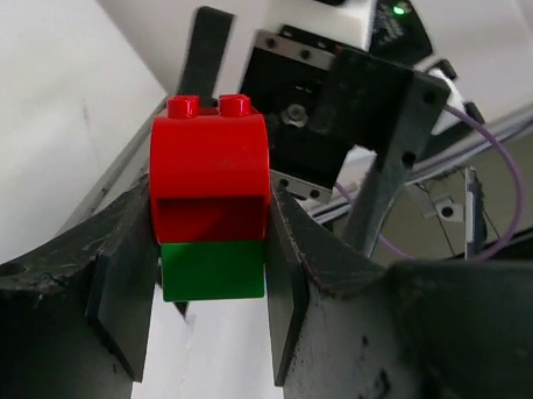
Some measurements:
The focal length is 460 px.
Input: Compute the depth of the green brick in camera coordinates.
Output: Around 0.130 m.
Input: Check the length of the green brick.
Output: Somewhere around 0.028 m.
